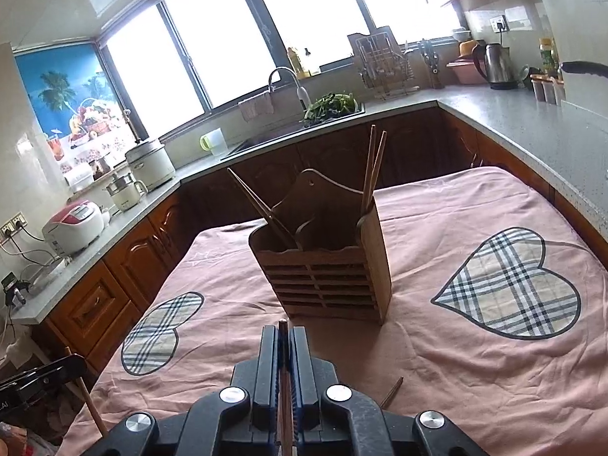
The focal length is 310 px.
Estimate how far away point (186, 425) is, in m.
0.064
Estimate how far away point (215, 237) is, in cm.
79.2
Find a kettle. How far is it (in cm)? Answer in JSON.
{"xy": [500, 73], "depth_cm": 91.8}
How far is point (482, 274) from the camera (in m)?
0.337
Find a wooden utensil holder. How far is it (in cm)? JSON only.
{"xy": [343, 281], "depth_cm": 34.3}
